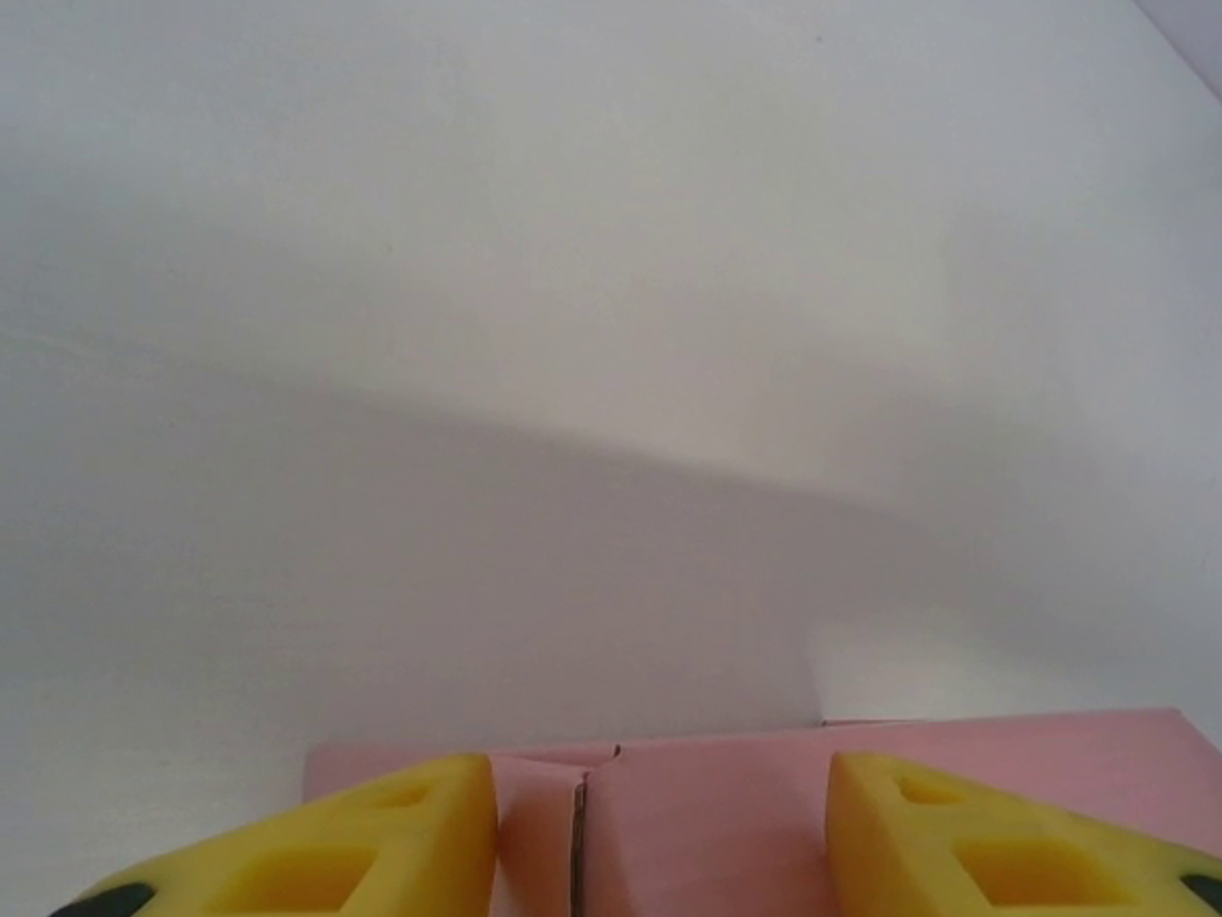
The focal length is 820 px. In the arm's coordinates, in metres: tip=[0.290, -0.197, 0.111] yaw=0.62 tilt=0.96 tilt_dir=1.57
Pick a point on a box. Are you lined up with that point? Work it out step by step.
Box: at (716, 832)
Spot straight below the gripper: (673, 791)
Gap right in the picture ≈ -0.001 m
Gap up in the picture ≈ -0.003 m
Picture right, in the arm's axes = (cos(yaw), sin(yaw)) = (cos(0.62), sin(0.62)) = (0.814, 0.581)
Picture up, in the arm's axes = (-sin(yaw), cos(yaw)) = (-0.581, 0.814)
Move = gap right × picture right + gap up × picture up = -0.001 × (0.814, 0.581) + (-0.003) × (-0.581, 0.814) = (0.001, -0.003) m
Target = tip + move = (0.290, -0.197) + (0.001, -0.003) = (0.291, -0.200) m
Distance to move = √(0.001² + (-0.003)²) = 0.003 m
Lined up (within 0.02 m)? 0.003 < 0.02, so yes
